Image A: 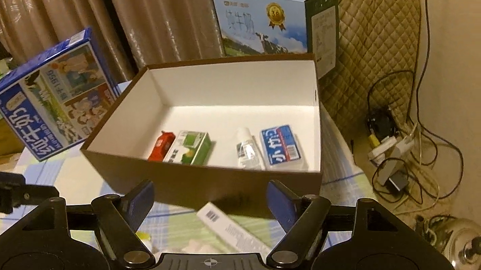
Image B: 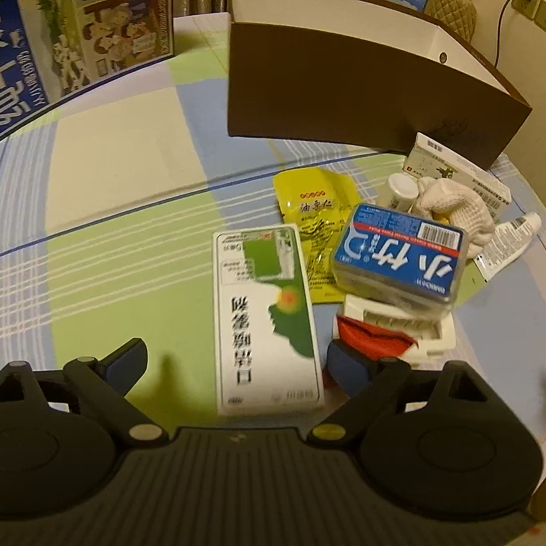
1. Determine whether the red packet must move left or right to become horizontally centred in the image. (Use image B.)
Left
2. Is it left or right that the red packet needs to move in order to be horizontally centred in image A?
Right
